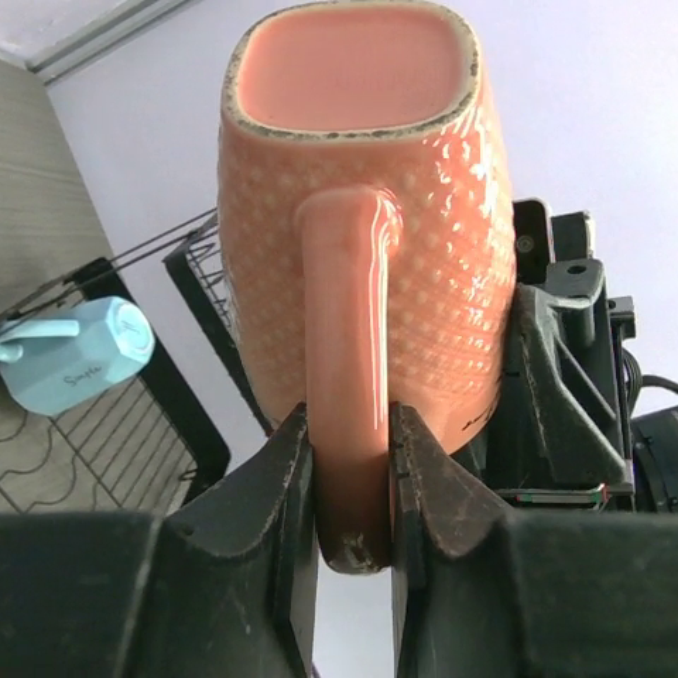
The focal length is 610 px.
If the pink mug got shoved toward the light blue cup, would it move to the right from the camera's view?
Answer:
no
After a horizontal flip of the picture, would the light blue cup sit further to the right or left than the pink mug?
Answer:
right
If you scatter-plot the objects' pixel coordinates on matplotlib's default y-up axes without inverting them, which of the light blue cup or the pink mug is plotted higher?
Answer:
the light blue cup
